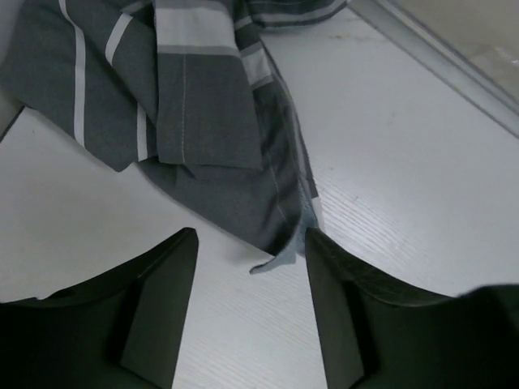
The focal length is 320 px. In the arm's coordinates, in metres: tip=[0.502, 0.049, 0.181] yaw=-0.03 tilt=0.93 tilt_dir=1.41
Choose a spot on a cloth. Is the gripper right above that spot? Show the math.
Cloth: at (170, 87)
Spot straight below the gripper: (230, 223)
Gap right in the picture: about -0.045 m
Gap up in the picture: about 0.098 m
Picture right, in the arm's axes = (cos(yaw), sin(yaw)) = (cos(-0.03), sin(-0.03)) = (1.000, -0.030)
Picture up, in the arm's axes = (-sin(yaw), cos(yaw)) = (0.030, 1.000)
Move = gap right * picture right + gap up * picture up = -0.045 * (1.000, -0.030) + 0.098 * (0.030, 1.000) = (-0.042, 0.099) m
Goal = tip + move = (0.502, 0.049) + (-0.042, 0.099) = (0.460, 0.148) m
Length of the move = sqrt((-0.042)^2 + 0.099^2) = 0.108 m
Lined up (within 0.02 m)? 0.108 >= 0.02, so no
